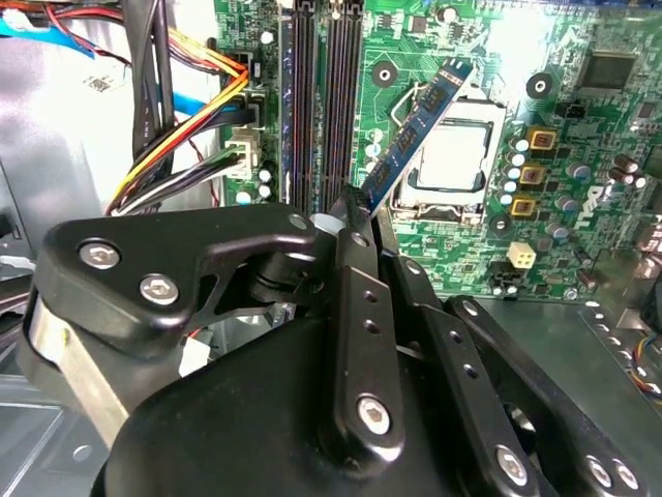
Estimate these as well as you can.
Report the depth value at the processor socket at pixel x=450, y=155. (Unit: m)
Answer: 0.209 m
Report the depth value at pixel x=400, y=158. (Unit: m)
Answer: 0.158 m
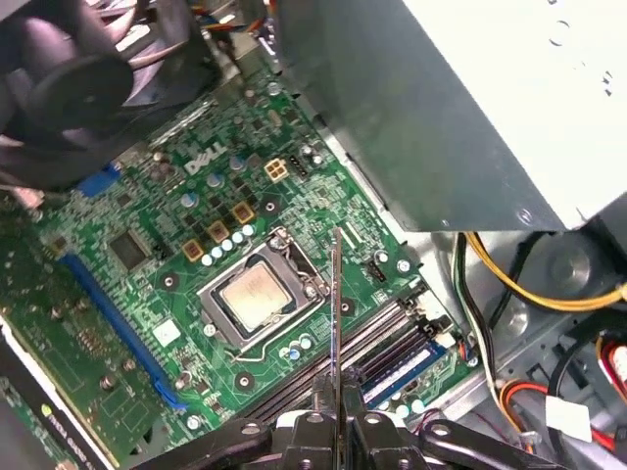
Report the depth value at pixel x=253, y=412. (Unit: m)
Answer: 0.231 m
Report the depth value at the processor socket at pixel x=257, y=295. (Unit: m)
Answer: 0.226 m
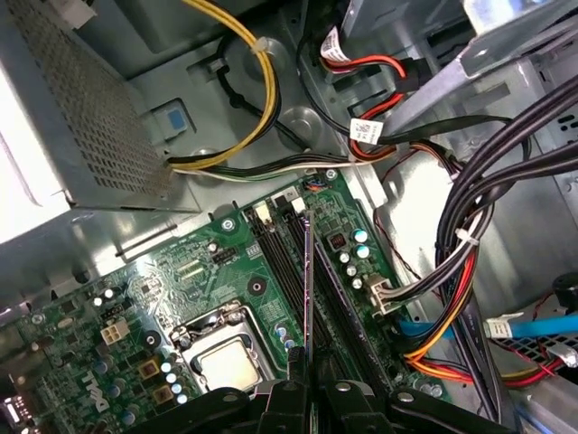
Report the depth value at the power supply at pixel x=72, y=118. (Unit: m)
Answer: 0.108 m
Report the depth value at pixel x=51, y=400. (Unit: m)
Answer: 0.223 m
